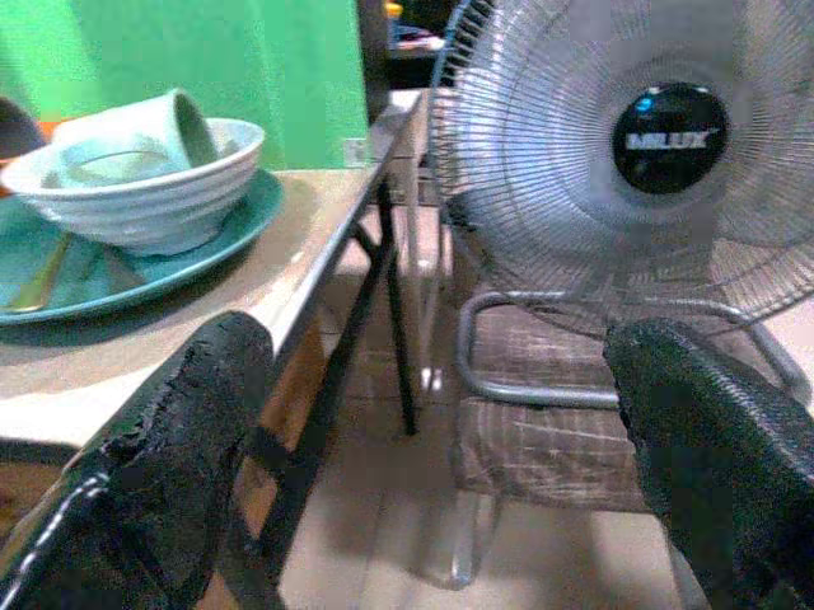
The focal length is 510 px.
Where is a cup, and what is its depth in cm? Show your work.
Pixel: (157, 136)
Opposite edges: (56, 167), (204, 122)
Apparent size = sqrt((204 - 56)**2 + (167 - 122)**2) = 155 px
Actual size ~ 9.4 cm
Depth = focal length * actual size / apparent size = 510 * 9.4 / 155 = 30.9 cm
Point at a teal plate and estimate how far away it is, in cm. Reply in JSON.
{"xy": [83, 291], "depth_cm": 29.3}
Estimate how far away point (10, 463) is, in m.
0.199
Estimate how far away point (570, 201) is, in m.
0.479
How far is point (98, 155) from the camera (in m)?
0.277
